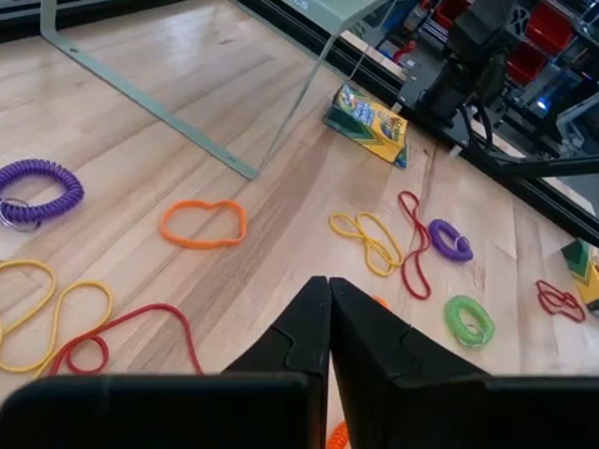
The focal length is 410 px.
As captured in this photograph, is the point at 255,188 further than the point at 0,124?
Yes

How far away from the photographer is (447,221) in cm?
46.7

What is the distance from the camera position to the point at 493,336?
375 mm

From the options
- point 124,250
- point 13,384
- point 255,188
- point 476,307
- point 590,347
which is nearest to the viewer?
point 13,384

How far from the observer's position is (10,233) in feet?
0.75

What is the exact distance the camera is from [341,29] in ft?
0.88

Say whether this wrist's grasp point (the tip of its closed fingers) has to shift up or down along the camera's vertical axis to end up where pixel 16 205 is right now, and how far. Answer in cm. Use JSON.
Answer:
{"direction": "up", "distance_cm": 3.2}

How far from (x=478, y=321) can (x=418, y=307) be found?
7.2 cm

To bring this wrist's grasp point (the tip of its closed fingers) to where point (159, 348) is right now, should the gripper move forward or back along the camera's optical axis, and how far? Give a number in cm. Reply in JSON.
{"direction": "forward", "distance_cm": 11.7}

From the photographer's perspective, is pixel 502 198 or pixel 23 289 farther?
pixel 502 198

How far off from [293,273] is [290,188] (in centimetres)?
9.6

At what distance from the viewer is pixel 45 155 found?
0.27 metres

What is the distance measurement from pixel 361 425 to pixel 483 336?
0.34 metres

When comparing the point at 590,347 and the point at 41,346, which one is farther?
the point at 590,347

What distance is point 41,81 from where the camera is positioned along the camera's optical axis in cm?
31.6

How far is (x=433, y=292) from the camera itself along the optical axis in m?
0.37

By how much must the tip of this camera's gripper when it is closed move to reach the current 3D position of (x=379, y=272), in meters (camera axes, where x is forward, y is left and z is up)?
(0.246, -0.062, -0.022)

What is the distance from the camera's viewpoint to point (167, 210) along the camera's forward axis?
0.29 m

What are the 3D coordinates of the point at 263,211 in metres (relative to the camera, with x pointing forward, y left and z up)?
(0.339, 0.030, 0.011)

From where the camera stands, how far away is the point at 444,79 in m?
0.57

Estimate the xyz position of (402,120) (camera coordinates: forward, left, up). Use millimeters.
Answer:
(529, -134, 136)

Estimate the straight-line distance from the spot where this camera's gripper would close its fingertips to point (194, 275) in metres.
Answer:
0.18

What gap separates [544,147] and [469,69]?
336.3 cm

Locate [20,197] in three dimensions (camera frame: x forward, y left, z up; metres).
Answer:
(0.245, 0.173, 0.017)

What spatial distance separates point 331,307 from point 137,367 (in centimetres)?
17.0

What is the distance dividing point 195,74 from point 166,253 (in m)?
0.23

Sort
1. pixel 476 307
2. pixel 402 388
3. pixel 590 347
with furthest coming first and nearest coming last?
pixel 590 347, pixel 476 307, pixel 402 388
